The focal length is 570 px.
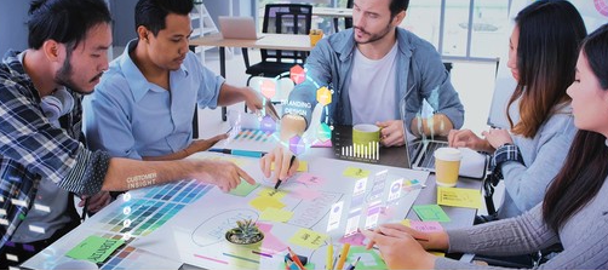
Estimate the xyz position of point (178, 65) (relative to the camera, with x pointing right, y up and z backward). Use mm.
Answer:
(-420, 231, -1888)

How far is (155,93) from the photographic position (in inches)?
72.2

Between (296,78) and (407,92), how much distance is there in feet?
2.57

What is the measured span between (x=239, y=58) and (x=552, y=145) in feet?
19.2

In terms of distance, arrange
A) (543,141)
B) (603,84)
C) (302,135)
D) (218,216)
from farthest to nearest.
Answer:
(302,135) > (543,141) > (218,216) > (603,84)

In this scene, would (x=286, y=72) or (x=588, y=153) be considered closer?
(x=588, y=153)

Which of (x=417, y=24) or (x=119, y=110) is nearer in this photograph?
(x=119, y=110)

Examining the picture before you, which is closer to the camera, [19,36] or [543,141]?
[543,141]

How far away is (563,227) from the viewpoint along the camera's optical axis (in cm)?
113

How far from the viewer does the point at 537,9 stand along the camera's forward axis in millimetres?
1498

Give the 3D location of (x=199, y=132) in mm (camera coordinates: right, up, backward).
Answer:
(-737, 17, -3979)

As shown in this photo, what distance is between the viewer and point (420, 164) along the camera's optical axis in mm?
1576

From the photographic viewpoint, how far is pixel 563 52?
1.48 metres

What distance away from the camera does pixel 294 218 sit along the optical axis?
1.20 meters

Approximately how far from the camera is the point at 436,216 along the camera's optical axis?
4.13ft

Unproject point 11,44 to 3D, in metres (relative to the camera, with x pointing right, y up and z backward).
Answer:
(-2.44, 0.76, -4.66)

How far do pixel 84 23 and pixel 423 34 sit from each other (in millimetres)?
6021

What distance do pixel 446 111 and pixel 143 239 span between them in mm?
1291

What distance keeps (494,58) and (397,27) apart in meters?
4.87

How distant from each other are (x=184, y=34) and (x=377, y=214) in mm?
977

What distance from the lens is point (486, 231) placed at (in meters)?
1.21

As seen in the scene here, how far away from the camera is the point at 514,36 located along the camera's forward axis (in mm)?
1554

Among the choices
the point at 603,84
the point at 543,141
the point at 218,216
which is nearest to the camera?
the point at 603,84
